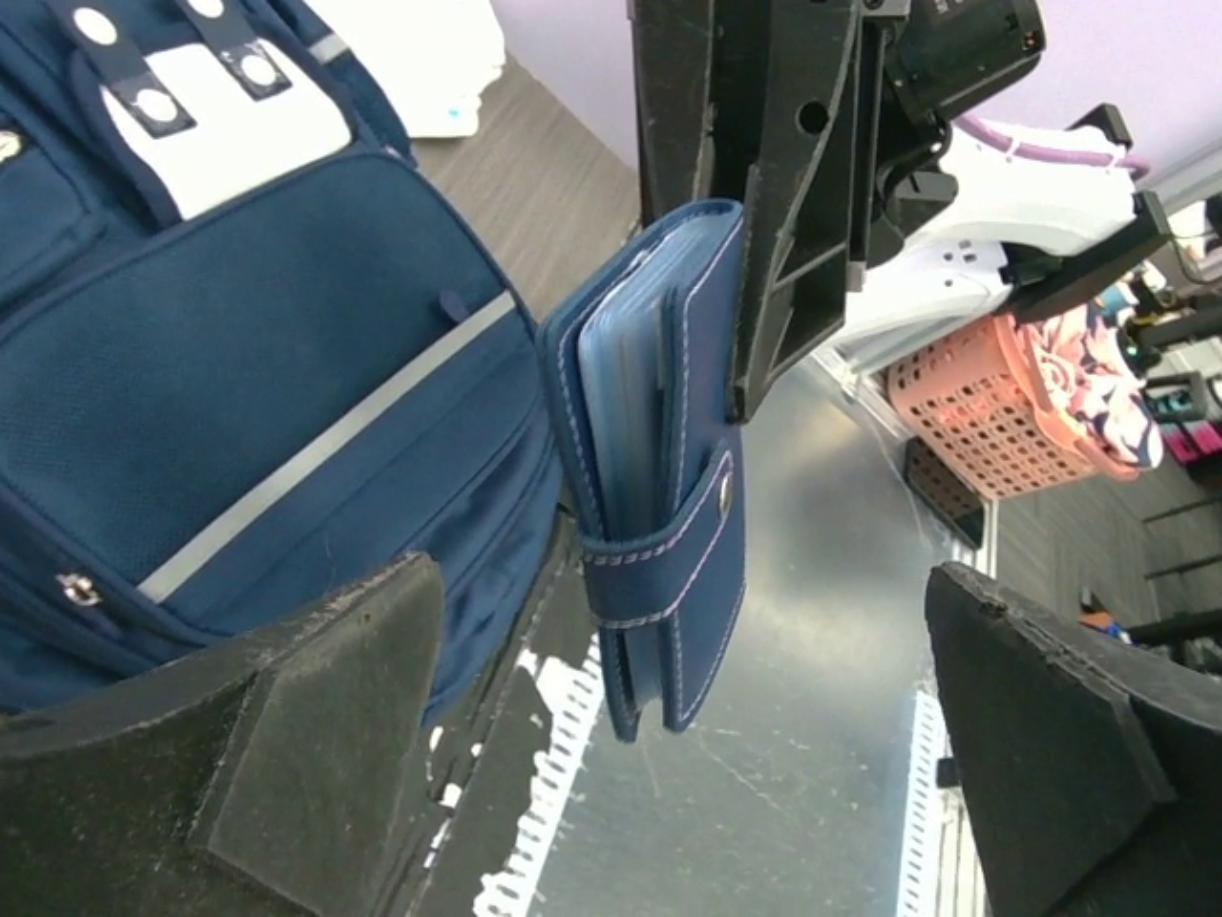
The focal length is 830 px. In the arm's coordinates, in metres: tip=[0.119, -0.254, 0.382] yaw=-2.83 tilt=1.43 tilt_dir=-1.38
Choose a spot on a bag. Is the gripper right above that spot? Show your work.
Bag: pixel (214, 392)
Where the gripper would land: (663, 571)
Error right in the image: about -0.060 m
Error up in the image: about 0.130 m
Image right, in the arm's axes = (cos(yaw), sin(yaw)) = (cos(-2.83), sin(-2.83)) = (-0.952, -0.307)
Image up, in the arm's axes = (-sin(yaw), cos(yaw)) = (0.307, -0.952)
Move = error right * image right + error up * image up = -0.060 * (-0.952, -0.307) + 0.130 * (0.307, -0.952) = (0.097, -0.105) m
Goal = tip + move = (0.119, -0.254) + (0.097, -0.105) = (0.216, -0.359) m
Distance to move = sqrt(0.097^2 + (-0.105)^2) = 0.143 m
Lined up (within 0.02 m)? 0.143 >= 0.02, so no
